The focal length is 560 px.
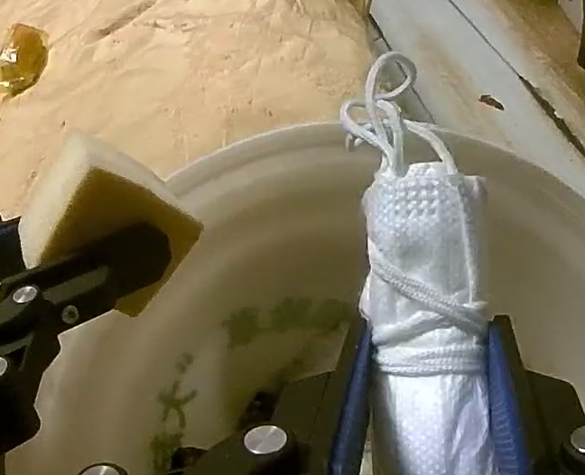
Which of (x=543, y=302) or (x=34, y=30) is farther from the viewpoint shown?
(x=34, y=30)

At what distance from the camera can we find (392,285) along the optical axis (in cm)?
11.5

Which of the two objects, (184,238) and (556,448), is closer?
(556,448)

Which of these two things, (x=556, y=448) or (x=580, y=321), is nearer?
(x=556, y=448)

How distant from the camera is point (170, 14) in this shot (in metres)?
0.44

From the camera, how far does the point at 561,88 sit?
3.097 ft

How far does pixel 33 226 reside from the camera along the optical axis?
0.16 meters

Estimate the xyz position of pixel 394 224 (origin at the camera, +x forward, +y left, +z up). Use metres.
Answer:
(0.118, -0.022, 0.003)

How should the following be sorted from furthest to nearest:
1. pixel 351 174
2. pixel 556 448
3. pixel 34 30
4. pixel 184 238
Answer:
pixel 34 30 → pixel 351 174 → pixel 184 238 → pixel 556 448

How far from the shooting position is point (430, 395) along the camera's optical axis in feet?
0.34

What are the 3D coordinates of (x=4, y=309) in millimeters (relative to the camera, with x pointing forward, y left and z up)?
(132, 78, -20)

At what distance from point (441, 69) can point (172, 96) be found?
2.876ft

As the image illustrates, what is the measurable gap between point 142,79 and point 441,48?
91.5 cm

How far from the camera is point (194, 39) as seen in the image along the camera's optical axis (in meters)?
0.39

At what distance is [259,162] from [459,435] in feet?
0.55

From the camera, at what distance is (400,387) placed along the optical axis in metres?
0.11

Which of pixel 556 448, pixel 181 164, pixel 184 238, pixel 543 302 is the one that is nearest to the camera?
pixel 556 448

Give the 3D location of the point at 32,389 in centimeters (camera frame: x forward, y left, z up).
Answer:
(12.0, 6.4, -3.7)

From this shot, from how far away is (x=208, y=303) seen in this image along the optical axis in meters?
0.28

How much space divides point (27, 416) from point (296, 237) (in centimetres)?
17.8

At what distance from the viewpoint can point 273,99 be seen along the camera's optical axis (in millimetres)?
320

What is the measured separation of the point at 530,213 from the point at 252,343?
0.17 metres

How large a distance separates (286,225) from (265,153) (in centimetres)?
4.2
